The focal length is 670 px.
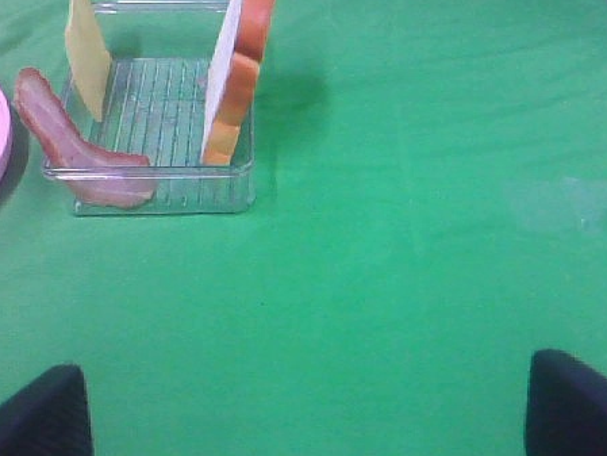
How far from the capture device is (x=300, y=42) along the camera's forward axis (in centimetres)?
58.9

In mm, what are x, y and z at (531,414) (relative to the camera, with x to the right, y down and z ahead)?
(40, 33, 119)

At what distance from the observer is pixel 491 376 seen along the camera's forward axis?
38.8cm

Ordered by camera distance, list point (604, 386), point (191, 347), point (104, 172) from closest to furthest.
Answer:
1. point (604, 386)
2. point (191, 347)
3. point (104, 172)

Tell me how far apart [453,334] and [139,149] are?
260 millimetres

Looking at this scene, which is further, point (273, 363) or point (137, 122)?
point (137, 122)

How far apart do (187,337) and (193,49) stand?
277mm

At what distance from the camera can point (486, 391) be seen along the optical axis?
15.04 inches

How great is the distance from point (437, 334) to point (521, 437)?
73 mm

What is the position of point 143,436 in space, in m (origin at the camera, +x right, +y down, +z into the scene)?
(-0.085, 0.111, 0.362)

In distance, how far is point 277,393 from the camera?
379 mm

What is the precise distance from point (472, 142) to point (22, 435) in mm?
461

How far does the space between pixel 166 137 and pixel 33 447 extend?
42.9 cm

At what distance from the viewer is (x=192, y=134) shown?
511mm

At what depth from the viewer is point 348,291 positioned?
0.424 m

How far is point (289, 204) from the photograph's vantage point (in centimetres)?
46.9

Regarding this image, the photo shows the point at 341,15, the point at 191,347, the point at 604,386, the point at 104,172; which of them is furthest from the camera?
the point at 341,15

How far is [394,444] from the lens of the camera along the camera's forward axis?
0.361m

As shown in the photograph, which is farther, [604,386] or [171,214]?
[171,214]

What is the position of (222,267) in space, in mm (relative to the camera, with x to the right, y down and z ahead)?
(-52, 25, 433)

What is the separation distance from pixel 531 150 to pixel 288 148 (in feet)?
0.597

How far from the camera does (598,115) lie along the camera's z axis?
535mm
